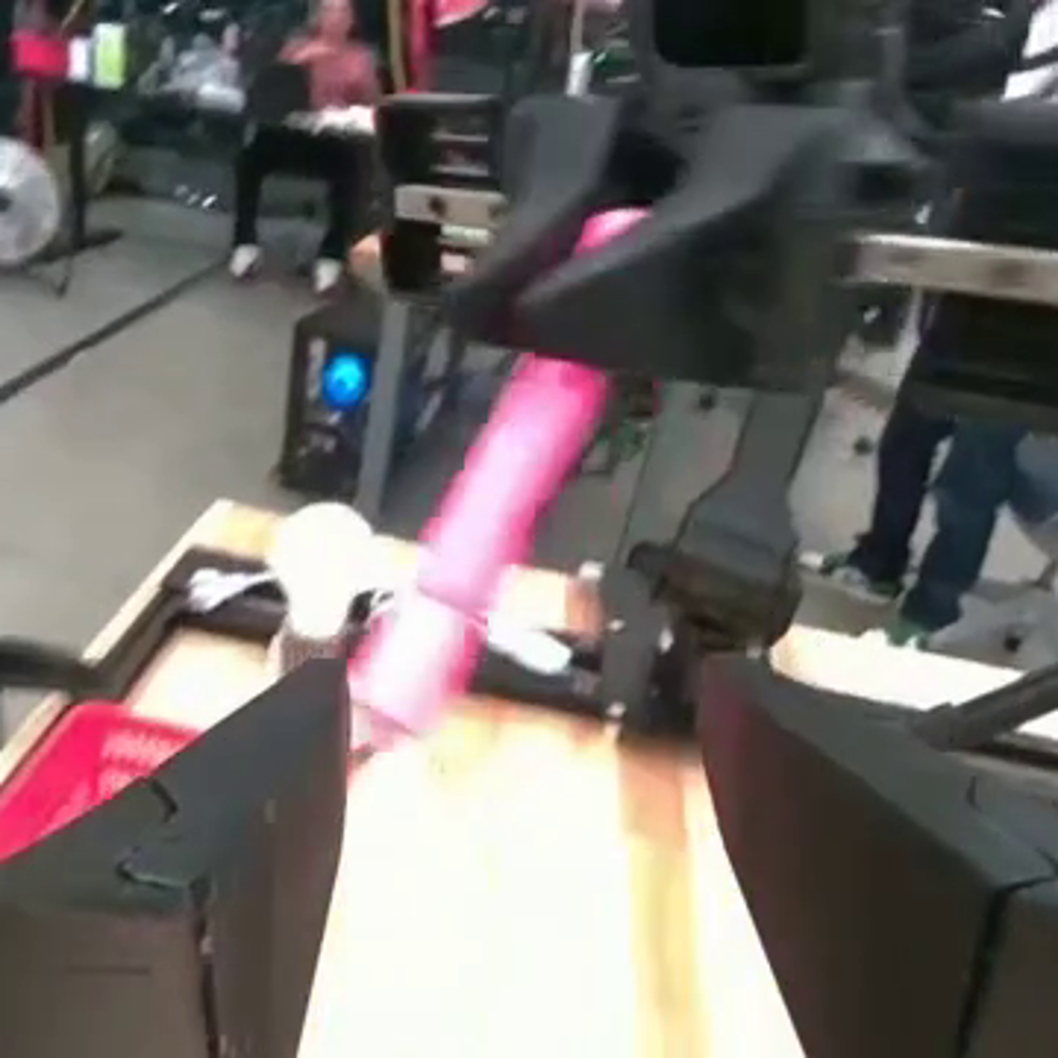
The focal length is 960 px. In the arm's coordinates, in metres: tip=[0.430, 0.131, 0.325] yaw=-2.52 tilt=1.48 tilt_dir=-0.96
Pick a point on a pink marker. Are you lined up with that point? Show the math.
Pink marker: pixel (412, 671)
Spot straight below the gripper: below the image
Error right in the image ~ -0.013 m
Error up in the image ~ 0.057 m
Image right, in the arm's axes = (cos(yaw), sin(yaw)) = (cos(-2.52), sin(-2.52)) = (-0.813, -0.582)
Image up, in the arm's axes = (-sin(yaw), cos(yaw)) = (0.582, -0.813)
Move = error right * image right + error up * image up = -0.013 * (-0.813, -0.582) + 0.057 * (0.582, -0.813) = (0.044, -0.039) m
Target = tip + move = (0.430, 0.131) + (0.044, -0.039) = (0.474, 0.092) m
Length of the move = sqrt(0.044**2 + (-0.039)**2) = 0.059 m
Lined up (within 0.02 m)? 0.059 >= 0.02, so no
